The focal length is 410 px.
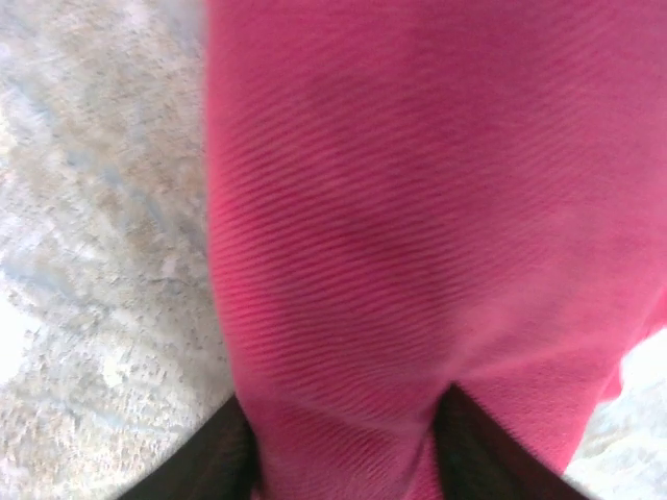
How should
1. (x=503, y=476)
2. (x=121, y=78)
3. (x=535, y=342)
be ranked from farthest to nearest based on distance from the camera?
(x=535, y=342)
(x=121, y=78)
(x=503, y=476)

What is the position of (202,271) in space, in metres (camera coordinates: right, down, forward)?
(-0.034, 0.005, 0.103)

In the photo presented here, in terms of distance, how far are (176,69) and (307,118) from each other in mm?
31

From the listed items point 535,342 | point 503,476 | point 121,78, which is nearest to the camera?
point 503,476

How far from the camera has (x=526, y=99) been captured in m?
0.086

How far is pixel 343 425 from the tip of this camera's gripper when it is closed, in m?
0.006

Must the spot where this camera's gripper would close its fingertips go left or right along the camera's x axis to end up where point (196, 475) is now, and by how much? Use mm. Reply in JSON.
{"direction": "left", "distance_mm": 21}

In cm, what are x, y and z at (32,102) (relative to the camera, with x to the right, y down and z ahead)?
(-5.8, -2.8, 7.7)

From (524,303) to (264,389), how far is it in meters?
0.068

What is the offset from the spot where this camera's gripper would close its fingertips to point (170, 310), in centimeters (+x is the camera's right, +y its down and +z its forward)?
(-4.4, -2.0, 0.8)

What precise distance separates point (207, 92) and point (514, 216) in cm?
7.3

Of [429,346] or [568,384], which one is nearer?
[429,346]

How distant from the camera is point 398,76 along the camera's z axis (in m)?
0.079

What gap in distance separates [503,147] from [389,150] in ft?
0.086

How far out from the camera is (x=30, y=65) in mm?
75

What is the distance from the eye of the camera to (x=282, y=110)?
0.078 m

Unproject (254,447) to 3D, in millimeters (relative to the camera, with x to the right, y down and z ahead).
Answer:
(-16, 37, 76)

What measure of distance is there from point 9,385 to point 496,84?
0.126m

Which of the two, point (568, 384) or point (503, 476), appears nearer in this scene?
point (503, 476)

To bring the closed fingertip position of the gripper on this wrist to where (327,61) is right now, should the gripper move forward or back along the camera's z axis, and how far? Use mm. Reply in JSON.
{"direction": "back", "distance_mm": 18}

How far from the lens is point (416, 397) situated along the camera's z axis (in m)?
0.094

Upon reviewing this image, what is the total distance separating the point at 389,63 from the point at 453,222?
3.5 cm

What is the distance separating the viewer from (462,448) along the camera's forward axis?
0.065m

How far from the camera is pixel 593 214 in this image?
106 mm

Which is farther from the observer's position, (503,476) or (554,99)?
(554,99)

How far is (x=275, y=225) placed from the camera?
0.082 m

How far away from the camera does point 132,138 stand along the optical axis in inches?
3.39
